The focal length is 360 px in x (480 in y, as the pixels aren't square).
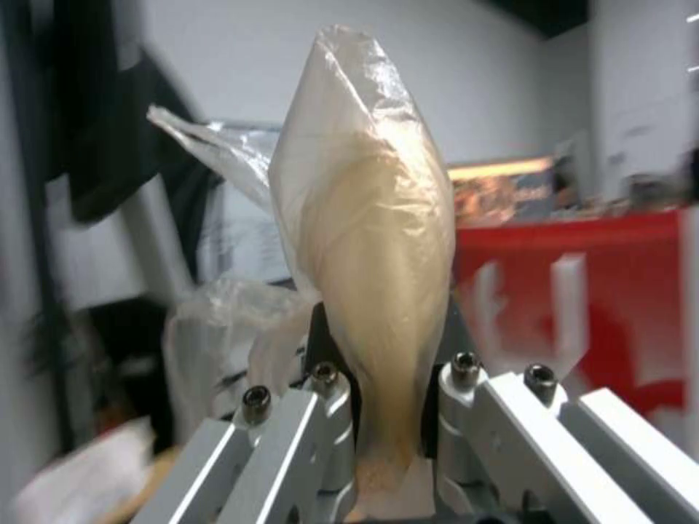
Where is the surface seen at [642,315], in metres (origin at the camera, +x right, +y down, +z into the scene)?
(0.303, 0.036, 0.364)

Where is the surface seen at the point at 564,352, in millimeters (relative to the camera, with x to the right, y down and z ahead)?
(254, 74, 416)

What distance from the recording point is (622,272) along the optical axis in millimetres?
369

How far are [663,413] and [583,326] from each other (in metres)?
0.093

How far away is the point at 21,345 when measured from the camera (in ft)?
1.828

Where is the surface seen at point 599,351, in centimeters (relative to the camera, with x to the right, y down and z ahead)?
(27.9, 6.8, 39.2)

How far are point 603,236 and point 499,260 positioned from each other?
11.5 centimetres

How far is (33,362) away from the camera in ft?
1.817

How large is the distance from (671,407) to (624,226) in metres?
0.145

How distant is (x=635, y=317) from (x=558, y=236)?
0.312 feet

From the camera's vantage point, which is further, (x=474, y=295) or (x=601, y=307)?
(x=474, y=295)

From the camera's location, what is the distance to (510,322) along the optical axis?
0.464m

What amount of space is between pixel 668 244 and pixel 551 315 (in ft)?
0.395

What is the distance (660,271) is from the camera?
35.0cm

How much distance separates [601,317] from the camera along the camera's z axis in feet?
1.266

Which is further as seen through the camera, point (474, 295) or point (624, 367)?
point (474, 295)

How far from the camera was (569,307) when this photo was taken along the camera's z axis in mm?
404

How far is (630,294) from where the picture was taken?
1.204 ft

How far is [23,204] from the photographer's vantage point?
0.523 metres

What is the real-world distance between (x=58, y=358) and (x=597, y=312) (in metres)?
0.751
